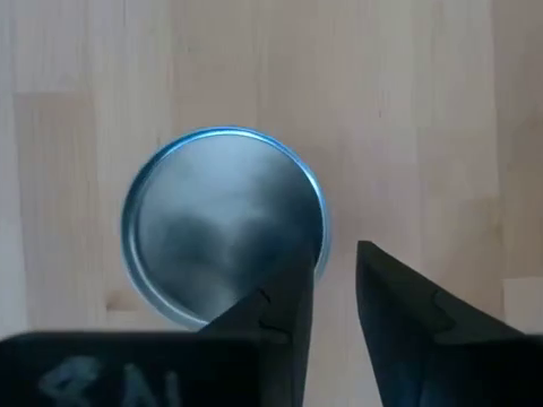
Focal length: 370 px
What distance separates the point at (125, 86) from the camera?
In camera coordinates, the point at (125, 86) has a depth of 22.2 centimeters.
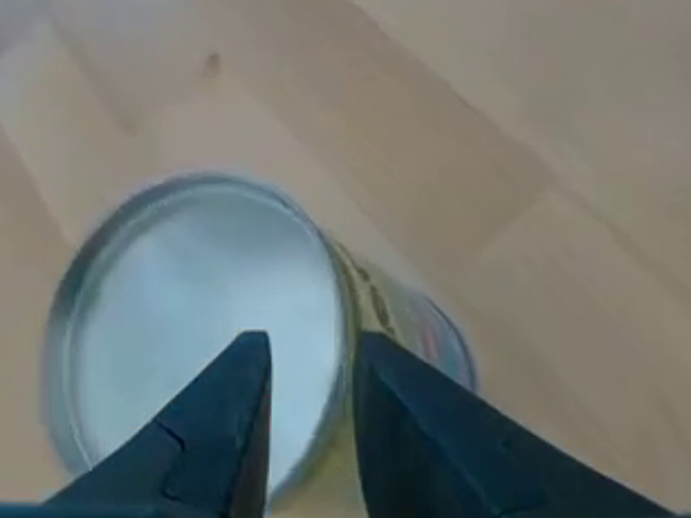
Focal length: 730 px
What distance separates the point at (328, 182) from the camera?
In camera coordinates, the point at (328, 182) has a depth of 24.2 centimeters.
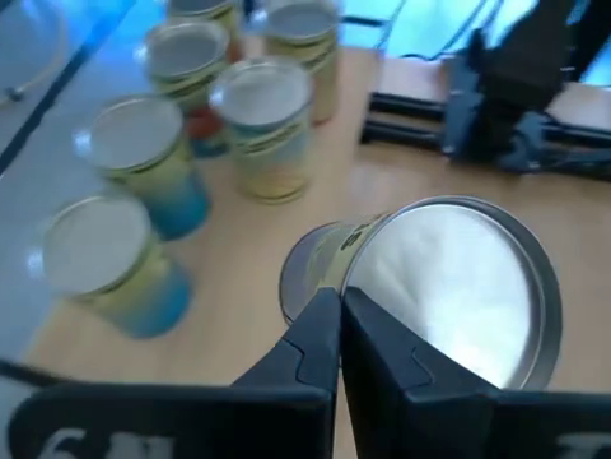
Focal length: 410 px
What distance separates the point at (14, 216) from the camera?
In camera coordinates, the point at (14, 216) has a depth of 153.3 centimeters.
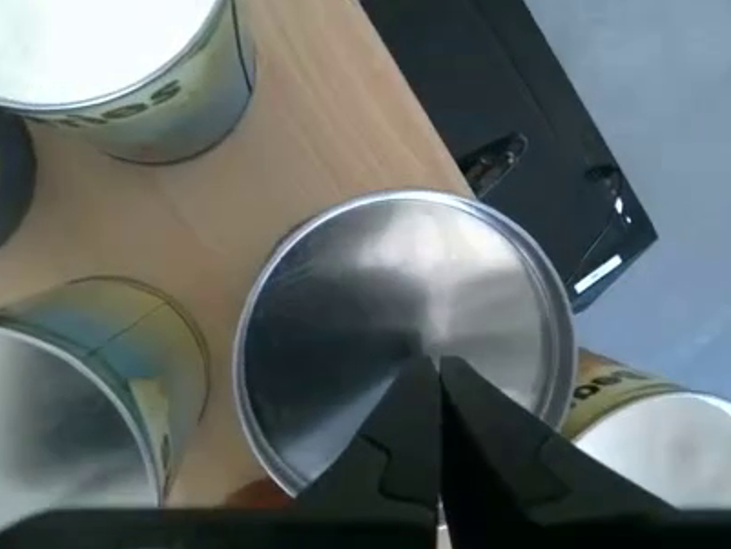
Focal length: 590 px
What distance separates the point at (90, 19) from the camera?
In camera coordinates, the point at (90, 19) has a depth of 10.1 centimeters.
